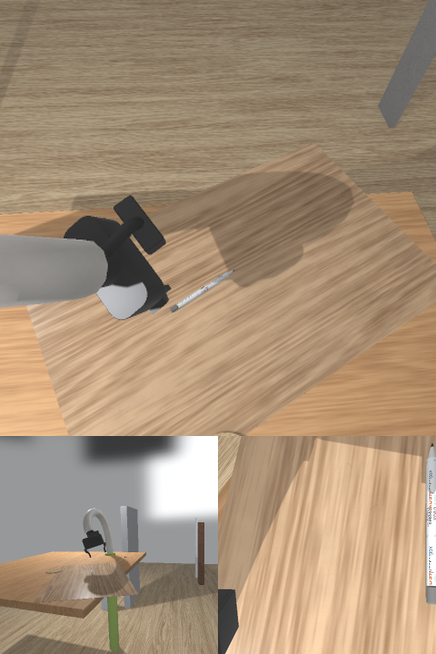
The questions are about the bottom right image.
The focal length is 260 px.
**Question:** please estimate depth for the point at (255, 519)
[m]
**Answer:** 0.223 m

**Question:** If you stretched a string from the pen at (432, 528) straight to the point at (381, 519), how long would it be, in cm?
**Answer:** 3.7 cm

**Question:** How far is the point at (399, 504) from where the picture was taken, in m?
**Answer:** 0.199 m

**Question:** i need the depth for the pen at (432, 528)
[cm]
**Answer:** 18.2 cm

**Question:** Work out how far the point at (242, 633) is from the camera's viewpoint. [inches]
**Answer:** 8.0 in

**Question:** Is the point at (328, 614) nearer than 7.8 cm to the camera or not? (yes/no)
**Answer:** no

